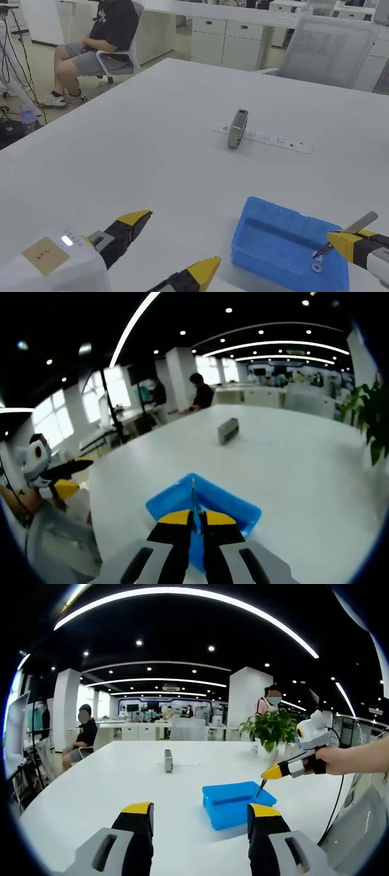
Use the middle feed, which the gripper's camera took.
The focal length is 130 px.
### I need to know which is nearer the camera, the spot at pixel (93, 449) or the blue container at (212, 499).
the blue container at (212, 499)

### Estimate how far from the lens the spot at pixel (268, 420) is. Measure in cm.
60.9 centimetres

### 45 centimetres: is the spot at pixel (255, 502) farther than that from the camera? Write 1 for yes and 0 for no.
0

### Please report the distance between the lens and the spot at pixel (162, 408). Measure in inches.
94.4 inches

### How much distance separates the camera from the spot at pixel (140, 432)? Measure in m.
2.542 metres

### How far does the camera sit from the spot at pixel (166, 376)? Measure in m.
3.988 metres

